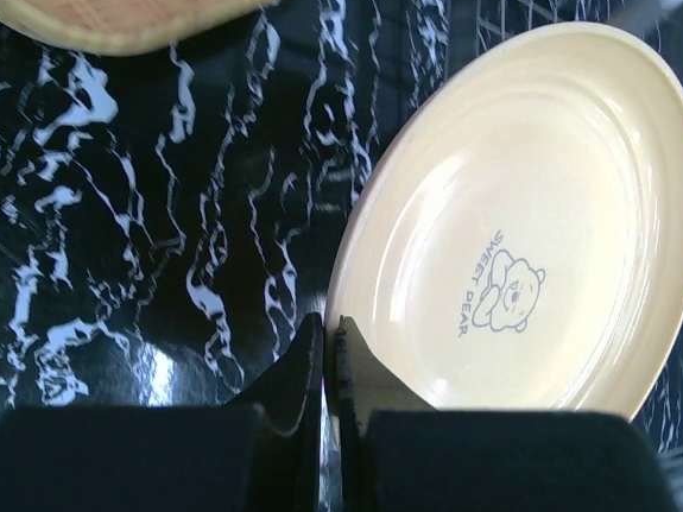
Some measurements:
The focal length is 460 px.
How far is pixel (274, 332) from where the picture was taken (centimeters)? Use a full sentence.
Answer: Pixel (274, 332) has a depth from the camera of 33.0 centimetres.
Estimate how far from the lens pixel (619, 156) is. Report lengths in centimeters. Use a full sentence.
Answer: The camera sees pixel (619, 156) at a depth of 19.9 centimetres.
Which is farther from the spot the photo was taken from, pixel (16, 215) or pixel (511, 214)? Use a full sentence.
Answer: Checking pixel (16, 215) against pixel (511, 214), the farther from the camera turns out to be pixel (16, 215).
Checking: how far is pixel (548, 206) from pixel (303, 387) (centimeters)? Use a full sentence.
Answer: The estimated distance from pixel (303, 387) to pixel (548, 206) is 15.2 centimetres.
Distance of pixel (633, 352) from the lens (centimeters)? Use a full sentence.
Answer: The camera is separated from pixel (633, 352) by 22.9 centimetres.
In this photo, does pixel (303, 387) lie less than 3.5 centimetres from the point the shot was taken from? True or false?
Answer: False.
